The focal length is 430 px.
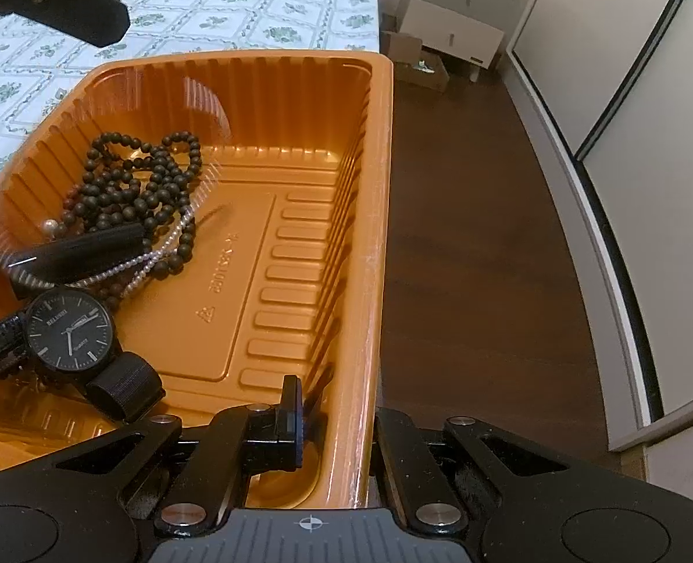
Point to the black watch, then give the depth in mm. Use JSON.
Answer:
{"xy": [70, 337], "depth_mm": 145}

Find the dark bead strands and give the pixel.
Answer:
(137, 185)

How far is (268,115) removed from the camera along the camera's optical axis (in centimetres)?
26.8

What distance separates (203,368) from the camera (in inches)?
7.10

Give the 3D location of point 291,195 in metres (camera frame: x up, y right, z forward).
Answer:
(0.049, -0.031, 0.242)

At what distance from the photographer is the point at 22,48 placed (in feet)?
1.154

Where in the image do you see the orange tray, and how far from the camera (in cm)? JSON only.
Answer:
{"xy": [384, 209], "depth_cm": 15.1}

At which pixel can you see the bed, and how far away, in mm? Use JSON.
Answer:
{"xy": [218, 8], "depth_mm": 473}

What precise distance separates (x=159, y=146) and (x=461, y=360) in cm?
78.7

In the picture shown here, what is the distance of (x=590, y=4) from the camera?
3.765ft

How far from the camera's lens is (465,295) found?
102.0 cm

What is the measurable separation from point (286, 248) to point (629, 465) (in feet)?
3.347

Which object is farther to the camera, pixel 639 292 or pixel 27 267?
pixel 639 292

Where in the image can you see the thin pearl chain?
[153, 256]

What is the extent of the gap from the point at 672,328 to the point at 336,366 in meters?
1.043

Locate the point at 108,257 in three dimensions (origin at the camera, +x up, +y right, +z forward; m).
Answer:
(0.013, -0.124, 0.204)

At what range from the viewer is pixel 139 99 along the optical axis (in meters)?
0.268

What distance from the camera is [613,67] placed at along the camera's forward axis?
3.500 feet

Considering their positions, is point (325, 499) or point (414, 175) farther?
point (414, 175)

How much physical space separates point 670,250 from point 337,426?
3.596 feet

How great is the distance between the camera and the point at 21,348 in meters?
0.143

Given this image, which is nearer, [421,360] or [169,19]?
[169,19]
